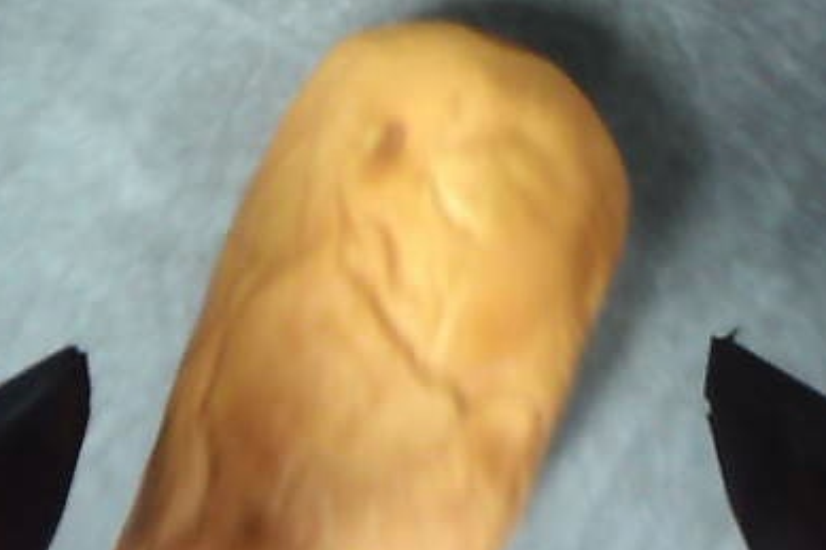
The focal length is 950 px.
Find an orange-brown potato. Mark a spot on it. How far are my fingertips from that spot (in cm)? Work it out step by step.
Where the fingertips would meet: at (404, 375), depth: about 12.3 cm
Orange-brown potato: at (425, 243), depth: about 10.7 cm
Ahead = object depth - fingertip depth = 10.7 - 12.3 = -1.6 cm
Right of the fingertips: about 0.2 cm
Down from the fingertips: about -1.9 cm
Total distance = sqrt(ahead^2 + right^2 + down^2) = sqrt((-1.6)^2 + 0.2^2 + (-1.9)^2) = 2.5 cm
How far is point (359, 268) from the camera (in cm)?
10.7
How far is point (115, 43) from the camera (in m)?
0.158
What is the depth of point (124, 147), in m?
0.160
